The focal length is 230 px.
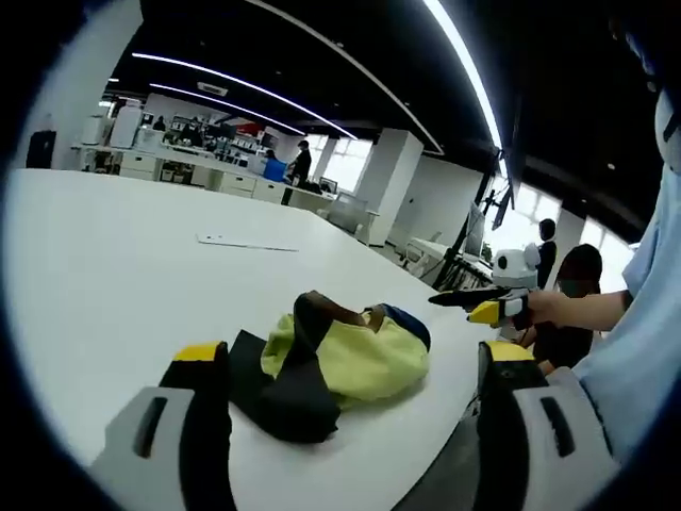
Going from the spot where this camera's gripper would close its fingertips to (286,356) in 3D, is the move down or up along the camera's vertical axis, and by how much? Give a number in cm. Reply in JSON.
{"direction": "down", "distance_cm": 6.9}

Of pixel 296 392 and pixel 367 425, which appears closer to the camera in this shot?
pixel 296 392

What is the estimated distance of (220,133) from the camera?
4390mm

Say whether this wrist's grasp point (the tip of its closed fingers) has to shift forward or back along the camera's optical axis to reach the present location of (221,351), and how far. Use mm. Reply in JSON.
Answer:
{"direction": "back", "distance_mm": 40}

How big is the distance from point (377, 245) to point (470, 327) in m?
4.278

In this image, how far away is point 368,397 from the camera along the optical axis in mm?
214

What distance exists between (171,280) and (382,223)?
4.481 metres

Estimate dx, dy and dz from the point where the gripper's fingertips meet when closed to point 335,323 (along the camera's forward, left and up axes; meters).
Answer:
(0.146, 0.017, -0.041)

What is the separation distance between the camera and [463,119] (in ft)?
9.735

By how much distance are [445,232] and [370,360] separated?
16.274 feet

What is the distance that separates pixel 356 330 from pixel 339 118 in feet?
19.006

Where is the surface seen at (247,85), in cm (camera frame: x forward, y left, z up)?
(344.3, 221.6, 349.3)

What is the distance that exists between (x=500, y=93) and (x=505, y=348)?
120.50 inches

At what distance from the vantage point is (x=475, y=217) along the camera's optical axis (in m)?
0.917

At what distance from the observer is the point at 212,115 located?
16.225 ft

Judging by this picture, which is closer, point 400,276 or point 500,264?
point 500,264

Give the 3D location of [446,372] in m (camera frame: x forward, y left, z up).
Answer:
(0.334, -0.171, -0.219)

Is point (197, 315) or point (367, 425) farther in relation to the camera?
point (197, 315)

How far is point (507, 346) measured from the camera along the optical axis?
0.280 ft

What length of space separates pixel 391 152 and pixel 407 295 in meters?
4.306

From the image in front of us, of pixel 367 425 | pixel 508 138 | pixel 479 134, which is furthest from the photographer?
pixel 479 134

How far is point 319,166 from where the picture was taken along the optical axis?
575.2 cm

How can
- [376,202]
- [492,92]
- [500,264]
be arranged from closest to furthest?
[500,264]
[492,92]
[376,202]

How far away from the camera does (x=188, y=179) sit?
11.476 ft

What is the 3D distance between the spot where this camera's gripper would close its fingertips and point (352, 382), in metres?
0.130

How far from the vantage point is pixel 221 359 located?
8.2 cm

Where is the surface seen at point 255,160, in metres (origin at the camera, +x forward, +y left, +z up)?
(2.573, 1.244, 1.167)
